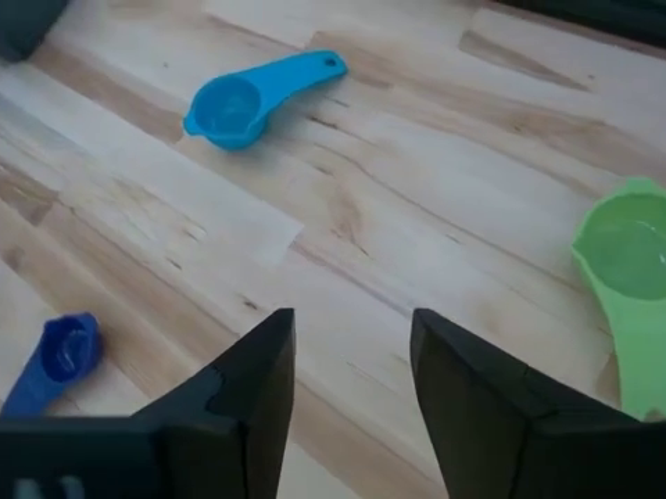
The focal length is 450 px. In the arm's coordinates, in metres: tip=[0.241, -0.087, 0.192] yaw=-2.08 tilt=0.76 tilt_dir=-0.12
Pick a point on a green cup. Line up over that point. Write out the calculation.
Green cup: pixel (644, 247)
Spot straight below the gripper: (436, 379)
Offset right in the picture ≈ 0.127 m
Offset up in the picture ≈ 0.074 m
Picture right, in the arm's axes = (cos(yaw), sin(yaw)) = (cos(-2.08), sin(-2.08)) = (-0.487, -0.873)
Picture up, in the arm's axes = (-sin(yaw), cos(yaw)) = (0.873, -0.487)
Move = offset right * picture right + offset up * picture up = 0.127 * (-0.487, -0.873) + 0.074 * (0.873, -0.487) = (0.003, -0.147) m
Target = tip + move = (0.241, -0.087) + (0.003, -0.147) = (0.244, -0.234) m
Distance to move = sqrt(0.003^2 + (-0.147)^2) = 0.147 m
Lined up to begin with (within 0.02 m)? 0.147 >= 0.02, so no
